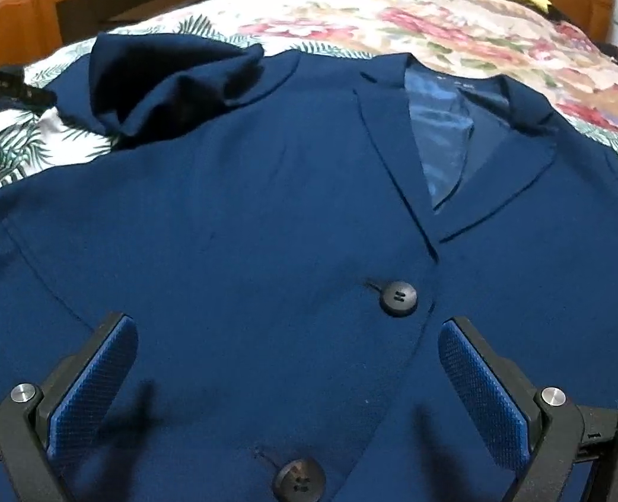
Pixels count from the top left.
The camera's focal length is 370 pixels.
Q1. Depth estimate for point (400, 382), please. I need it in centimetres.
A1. Roughly 14.6 centimetres from the viewpoint.

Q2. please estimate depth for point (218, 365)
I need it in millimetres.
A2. About 140 millimetres from the camera.

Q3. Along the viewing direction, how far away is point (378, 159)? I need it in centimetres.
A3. Close to 27.3 centimetres.

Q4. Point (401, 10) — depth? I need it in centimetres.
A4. I'd say 80.1 centimetres.

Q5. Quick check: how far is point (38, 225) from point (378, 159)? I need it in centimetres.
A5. Around 24.2 centimetres.

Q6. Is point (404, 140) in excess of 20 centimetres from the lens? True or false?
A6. true

